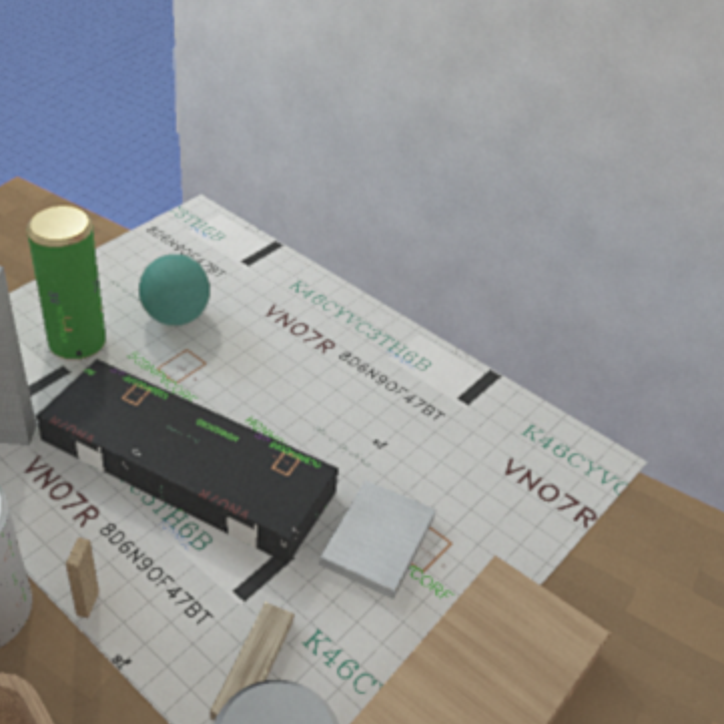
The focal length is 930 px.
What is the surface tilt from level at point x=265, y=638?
1 degree.
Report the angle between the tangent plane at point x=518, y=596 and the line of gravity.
90 degrees.
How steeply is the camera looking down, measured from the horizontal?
43 degrees.
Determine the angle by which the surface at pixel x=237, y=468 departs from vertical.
90 degrees.
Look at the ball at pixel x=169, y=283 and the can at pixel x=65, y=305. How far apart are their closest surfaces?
1.4 inches.
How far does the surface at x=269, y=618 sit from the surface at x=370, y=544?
3.7 inches.
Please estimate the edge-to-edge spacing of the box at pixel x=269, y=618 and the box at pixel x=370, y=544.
1.9 inches.
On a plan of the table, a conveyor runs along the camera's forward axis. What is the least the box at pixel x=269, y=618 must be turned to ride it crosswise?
70 degrees.
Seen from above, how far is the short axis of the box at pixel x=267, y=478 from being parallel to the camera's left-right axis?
69 degrees.
